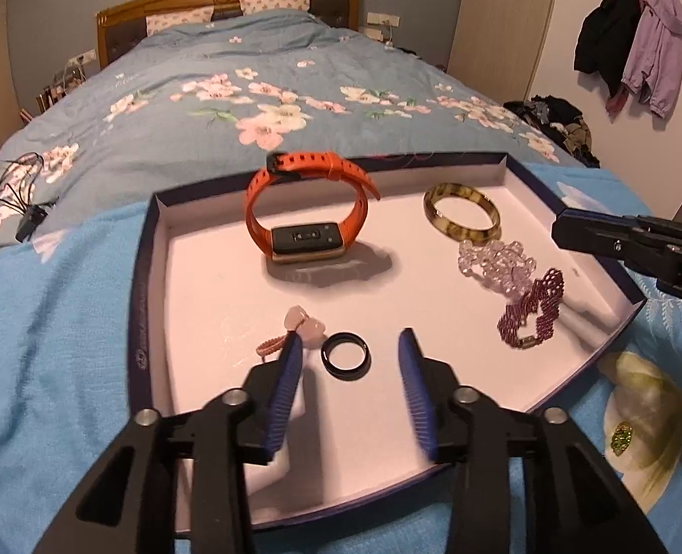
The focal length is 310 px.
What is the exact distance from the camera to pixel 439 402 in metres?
0.08

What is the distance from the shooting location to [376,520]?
0.09 meters

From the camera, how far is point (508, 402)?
0.422ft

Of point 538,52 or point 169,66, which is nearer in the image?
point 169,66

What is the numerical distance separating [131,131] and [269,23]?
141.0 cm

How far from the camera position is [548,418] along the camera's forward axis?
62mm

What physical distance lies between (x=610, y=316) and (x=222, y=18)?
2.13 metres

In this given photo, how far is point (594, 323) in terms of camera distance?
0.16 metres

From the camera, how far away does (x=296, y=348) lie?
0.11 meters

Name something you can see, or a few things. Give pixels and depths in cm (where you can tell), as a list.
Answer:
- orange watch (308, 209): 20.6 cm
- black ring (346, 354)
- white tray (206, 287): 16.0 cm
- pink charm (304, 326)

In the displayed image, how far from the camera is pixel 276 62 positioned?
2.665ft

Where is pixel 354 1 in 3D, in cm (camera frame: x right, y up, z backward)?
(7.2, 182.0, -142.7)

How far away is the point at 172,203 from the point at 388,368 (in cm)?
16.3

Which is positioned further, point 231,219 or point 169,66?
point 169,66

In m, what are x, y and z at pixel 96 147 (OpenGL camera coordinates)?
(-0.414, 0.207, -0.357)

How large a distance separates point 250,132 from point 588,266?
428mm

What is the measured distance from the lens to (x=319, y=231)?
178 millimetres

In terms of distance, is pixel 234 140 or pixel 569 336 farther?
pixel 234 140
